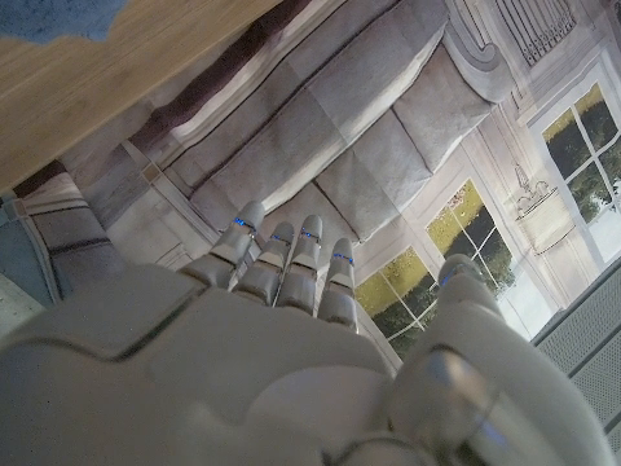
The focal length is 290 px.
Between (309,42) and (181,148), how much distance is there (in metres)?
0.280

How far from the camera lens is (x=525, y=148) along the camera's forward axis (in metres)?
0.603

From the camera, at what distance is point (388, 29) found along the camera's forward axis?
53.1 cm

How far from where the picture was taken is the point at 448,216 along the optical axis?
0.585 metres

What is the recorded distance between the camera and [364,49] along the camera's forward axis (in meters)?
0.525

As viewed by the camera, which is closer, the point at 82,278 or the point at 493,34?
the point at 82,278

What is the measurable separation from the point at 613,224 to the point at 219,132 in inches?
37.19

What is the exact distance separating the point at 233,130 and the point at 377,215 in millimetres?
303

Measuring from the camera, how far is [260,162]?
0.558 m

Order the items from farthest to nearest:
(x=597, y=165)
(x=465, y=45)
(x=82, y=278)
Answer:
1. (x=597, y=165)
2. (x=465, y=45)
3. (x=82, y=278)

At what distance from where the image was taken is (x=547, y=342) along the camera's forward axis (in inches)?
48.68

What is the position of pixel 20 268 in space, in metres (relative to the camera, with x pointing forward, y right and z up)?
(0.519, -0.457, -0.054)

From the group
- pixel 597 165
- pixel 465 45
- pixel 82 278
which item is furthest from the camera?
pixel 597 165

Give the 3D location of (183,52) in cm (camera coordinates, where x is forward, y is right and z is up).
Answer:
(46.6, -18.6, 24.9)

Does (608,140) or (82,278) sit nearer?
(82,278)

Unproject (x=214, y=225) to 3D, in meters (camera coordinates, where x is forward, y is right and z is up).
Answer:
(0.547, -0.170, 0.011)

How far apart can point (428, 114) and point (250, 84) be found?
344mm

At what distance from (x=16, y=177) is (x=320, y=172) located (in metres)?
0.462

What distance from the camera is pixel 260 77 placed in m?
0.531

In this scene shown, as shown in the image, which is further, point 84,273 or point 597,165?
point 597,165

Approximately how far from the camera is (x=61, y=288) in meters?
0.507

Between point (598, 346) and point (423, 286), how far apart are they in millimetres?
1212

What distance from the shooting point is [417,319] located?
595mm
